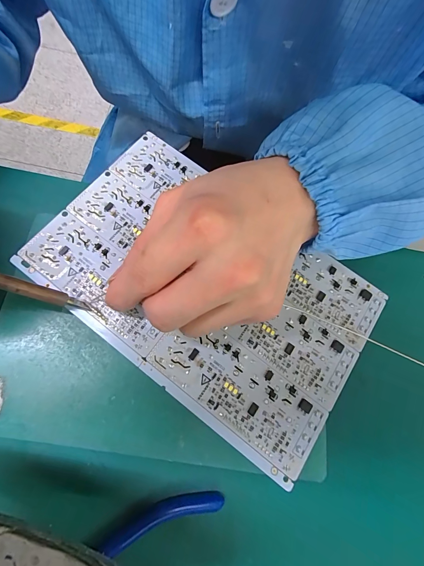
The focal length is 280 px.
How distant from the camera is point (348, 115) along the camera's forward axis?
150mm

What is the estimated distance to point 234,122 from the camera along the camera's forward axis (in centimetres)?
28.0

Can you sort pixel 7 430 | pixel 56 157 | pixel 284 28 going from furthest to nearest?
pixel 56 157 → pixel 284 28 → pixel 7 430

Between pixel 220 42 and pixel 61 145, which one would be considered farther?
pixel 61 145

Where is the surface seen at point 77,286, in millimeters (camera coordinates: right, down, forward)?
(-86, 2, 170)

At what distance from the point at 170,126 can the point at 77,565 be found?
14.24 inches

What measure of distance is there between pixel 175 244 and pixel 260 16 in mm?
204

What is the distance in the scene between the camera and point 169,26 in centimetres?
19.6

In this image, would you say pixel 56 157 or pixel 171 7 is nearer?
pixel 171 7

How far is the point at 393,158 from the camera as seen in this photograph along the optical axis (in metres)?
0.165

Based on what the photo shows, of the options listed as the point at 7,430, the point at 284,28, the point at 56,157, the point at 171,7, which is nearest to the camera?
the point at 7,430

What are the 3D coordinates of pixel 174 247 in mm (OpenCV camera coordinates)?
(-17, -16, 120)

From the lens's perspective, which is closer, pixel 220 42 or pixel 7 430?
pixel 7 430

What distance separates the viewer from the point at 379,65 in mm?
217

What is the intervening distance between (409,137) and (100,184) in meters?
0.191

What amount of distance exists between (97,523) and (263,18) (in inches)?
13.81

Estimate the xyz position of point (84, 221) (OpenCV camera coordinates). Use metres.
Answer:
(-0.087, -0.042, 0.182)

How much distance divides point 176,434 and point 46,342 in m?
0.101

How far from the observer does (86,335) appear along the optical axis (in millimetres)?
183

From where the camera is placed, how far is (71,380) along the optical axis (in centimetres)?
17.4

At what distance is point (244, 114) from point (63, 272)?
23.4 centimetres

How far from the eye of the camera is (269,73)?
0.819 feet

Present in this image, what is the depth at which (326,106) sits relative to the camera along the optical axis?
153mm
